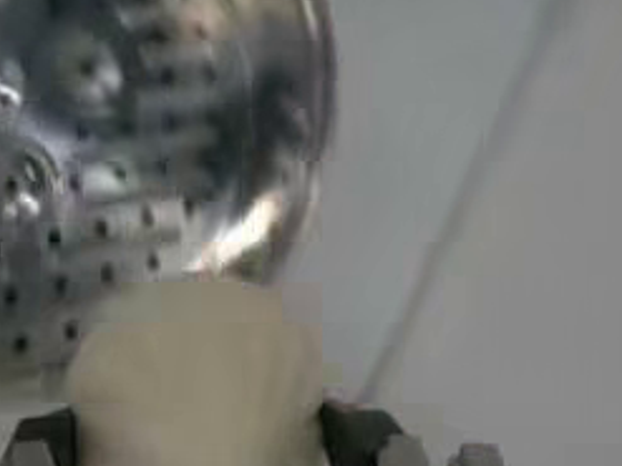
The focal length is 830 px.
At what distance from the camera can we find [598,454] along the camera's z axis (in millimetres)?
455

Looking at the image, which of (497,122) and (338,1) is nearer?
(338,1)

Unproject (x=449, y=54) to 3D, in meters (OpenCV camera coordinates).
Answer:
(0.113, -0.151, 0.731)

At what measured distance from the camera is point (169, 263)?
1.342 ft

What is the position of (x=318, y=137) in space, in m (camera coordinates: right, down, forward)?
(0.002, -0.043, 0.384)

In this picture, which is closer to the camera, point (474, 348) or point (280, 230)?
point (280, 230)

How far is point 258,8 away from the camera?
1.403 feet

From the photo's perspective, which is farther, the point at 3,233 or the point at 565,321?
the point at 565,321

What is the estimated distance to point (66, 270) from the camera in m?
0.384

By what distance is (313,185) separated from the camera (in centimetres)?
37.4

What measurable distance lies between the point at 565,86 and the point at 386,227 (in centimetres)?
19.0

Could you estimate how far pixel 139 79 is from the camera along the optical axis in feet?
1.374

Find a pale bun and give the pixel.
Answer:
(195, 389)

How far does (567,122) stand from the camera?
0.676 m

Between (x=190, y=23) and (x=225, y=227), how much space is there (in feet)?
0.378

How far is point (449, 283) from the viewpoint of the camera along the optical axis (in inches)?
25.96

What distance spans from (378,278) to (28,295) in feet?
1.099

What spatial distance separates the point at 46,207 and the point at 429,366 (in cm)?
32.6
